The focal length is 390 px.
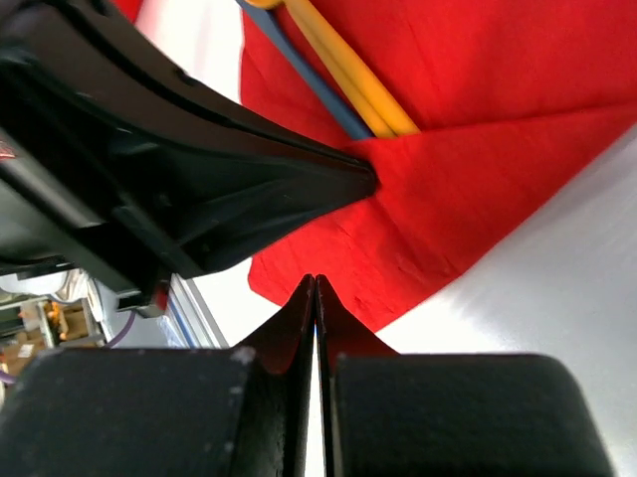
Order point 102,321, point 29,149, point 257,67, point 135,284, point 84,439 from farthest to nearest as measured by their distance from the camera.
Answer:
point 102,321
point 257,67
point 135,284
point 29,149
point 84,439

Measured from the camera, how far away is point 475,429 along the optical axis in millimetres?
29

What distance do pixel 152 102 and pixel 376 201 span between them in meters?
0.092

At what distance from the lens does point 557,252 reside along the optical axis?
0.382 ft

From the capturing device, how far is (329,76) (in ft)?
0.568

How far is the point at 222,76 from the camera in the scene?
9.84 inches

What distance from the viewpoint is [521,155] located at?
11.6cm

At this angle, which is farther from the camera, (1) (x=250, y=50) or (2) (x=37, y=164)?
(1) (x=250, y=50)

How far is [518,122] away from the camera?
115 mm

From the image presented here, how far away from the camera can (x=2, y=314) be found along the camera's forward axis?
4058 millimetres

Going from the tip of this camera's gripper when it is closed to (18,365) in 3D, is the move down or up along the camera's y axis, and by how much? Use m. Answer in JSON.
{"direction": "down", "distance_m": 1.221}

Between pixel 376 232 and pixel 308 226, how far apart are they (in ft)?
0.145

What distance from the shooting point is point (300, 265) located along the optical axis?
0.706 feet

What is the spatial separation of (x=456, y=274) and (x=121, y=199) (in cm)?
11.7

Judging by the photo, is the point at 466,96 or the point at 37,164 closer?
the point at 37,164

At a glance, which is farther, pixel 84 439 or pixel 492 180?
pixel 492 180

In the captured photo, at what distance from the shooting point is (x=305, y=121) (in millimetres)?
194

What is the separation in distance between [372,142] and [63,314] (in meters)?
4.818

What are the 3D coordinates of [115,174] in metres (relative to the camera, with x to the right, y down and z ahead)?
(-0.062, -0.019, 0.118)

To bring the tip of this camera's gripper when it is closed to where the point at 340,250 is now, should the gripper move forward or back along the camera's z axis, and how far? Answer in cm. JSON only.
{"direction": "forward", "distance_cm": 3.9}

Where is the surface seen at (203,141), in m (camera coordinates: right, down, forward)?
(-0.037, -0.031, 0.124)

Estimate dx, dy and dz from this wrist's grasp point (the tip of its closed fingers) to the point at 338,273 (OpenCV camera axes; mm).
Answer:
(12, 0, 44)

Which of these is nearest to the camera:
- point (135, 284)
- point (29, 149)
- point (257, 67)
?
point (29, 149)

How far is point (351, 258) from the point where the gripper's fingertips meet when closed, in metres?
0.040

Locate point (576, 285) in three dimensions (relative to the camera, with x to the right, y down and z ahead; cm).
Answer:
(7.6, 1.4, 11.4)

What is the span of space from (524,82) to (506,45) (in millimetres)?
13

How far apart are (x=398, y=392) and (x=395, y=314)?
0.471 ft
